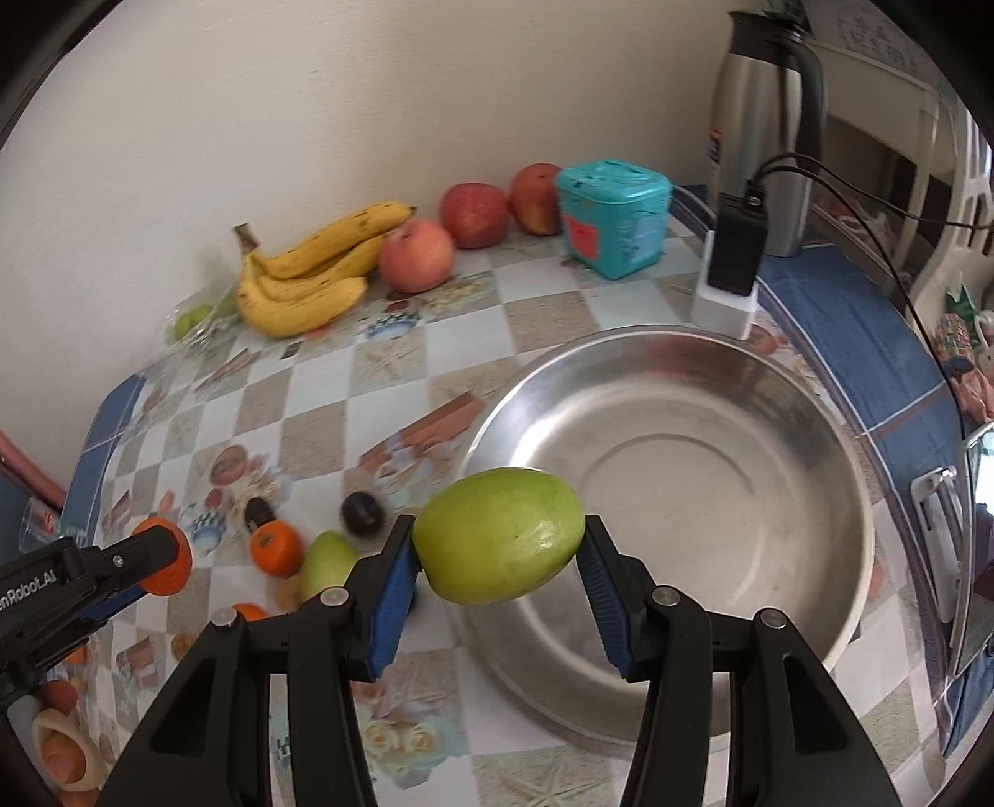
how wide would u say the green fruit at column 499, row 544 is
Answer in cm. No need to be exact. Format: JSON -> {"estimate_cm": 5}
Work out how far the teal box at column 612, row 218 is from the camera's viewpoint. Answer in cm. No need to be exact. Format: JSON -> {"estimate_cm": 25}
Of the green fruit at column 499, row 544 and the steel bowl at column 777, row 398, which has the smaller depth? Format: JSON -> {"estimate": "green fruit"}
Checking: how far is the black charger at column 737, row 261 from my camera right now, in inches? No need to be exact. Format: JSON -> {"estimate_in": 8}
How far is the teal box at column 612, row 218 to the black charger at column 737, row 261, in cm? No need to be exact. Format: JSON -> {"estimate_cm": 10}
